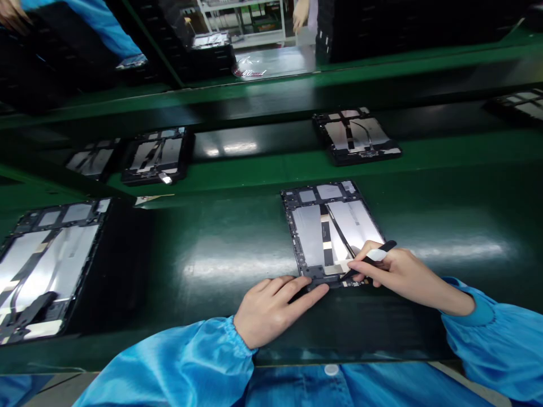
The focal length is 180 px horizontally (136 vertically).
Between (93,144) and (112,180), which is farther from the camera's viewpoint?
(93,144)

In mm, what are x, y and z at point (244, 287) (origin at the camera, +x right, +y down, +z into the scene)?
(-44, 189, 306)

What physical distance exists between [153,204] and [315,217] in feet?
1.226

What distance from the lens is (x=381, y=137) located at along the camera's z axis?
42.1cm

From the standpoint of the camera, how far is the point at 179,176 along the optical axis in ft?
1.533

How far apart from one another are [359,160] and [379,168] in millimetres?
52

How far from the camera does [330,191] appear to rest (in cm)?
35.2

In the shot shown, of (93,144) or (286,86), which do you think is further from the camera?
(286,86)

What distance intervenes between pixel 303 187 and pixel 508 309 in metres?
0.341

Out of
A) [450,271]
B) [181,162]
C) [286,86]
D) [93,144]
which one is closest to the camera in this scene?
[450,271]

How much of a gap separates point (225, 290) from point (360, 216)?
0.951ft

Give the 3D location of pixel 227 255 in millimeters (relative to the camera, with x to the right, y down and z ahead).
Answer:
(-80, 129, 343)

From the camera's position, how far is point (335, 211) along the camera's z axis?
32.7 centimetres

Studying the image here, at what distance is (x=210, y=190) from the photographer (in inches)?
17.37

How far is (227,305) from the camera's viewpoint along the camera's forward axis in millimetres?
298

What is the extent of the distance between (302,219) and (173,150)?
43.8 cm

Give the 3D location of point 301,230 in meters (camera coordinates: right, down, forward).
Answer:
(0.056, 0.064, 0.319)

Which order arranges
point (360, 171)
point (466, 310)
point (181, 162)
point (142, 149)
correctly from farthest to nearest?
point (142, 149) → point (181, 162) → point (360, 171) → point (466, 310)

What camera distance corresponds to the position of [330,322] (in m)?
0.260

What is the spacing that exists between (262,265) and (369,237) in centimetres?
19.6

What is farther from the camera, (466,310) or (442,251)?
(442,251)

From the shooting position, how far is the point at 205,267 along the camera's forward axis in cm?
33.7

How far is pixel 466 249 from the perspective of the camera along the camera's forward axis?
0.279m
